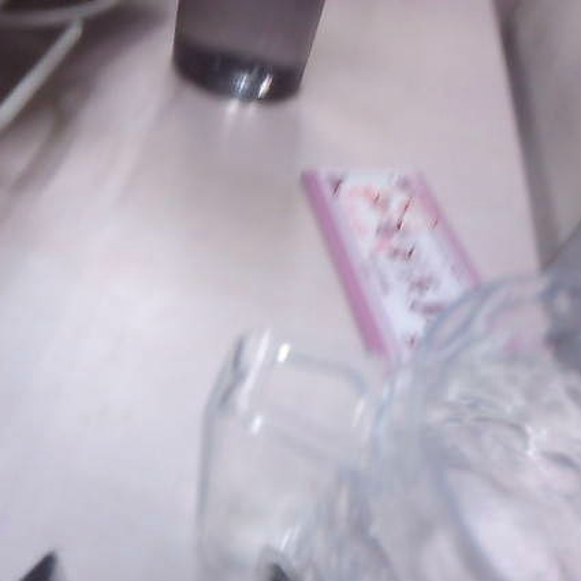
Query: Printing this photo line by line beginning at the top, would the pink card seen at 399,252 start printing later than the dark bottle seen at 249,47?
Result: yes
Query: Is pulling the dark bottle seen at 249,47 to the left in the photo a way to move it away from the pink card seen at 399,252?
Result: yes
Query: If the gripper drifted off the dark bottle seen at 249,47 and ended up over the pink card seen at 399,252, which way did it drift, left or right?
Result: right
